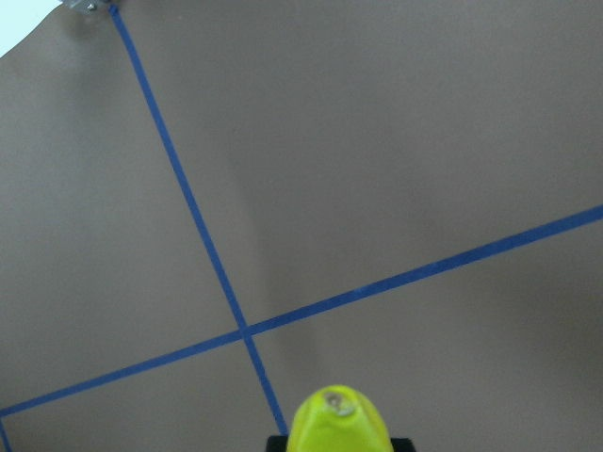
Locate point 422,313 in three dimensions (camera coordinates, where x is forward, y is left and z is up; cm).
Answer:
(37.1, -10.3, -7.6)

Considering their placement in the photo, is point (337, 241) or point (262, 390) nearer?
point (337, 241)

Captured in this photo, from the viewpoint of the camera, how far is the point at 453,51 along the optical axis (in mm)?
345

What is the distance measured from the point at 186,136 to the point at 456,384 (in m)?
0.343

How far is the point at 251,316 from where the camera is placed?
432 mm

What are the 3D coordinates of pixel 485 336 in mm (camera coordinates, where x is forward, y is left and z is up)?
(354, -150, -92)

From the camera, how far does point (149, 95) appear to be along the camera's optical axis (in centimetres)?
45.3

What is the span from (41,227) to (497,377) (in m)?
0.520

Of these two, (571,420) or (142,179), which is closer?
(571,420)

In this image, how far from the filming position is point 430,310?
0.369 meters

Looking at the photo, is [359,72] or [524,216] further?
[359,72]

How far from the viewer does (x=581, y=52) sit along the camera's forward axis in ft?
1.029

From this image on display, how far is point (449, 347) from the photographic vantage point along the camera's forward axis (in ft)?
1.198

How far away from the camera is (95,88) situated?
47.8cm

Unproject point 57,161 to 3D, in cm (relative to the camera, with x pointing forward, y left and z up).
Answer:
(50.8, 28.7, 7.4)

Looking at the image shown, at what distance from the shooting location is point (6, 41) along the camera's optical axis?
1.708ft

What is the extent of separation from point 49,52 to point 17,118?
3.65 inches

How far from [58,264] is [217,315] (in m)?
0.224

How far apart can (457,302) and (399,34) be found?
22.7cm

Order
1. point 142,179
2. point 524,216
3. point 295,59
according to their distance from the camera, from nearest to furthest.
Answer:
point 524,216, point 295,59, point 142,179

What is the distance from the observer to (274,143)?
0.407m

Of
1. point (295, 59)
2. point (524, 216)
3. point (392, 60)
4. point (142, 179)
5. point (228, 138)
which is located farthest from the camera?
point (142, 179)

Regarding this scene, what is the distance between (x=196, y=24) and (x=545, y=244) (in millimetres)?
371
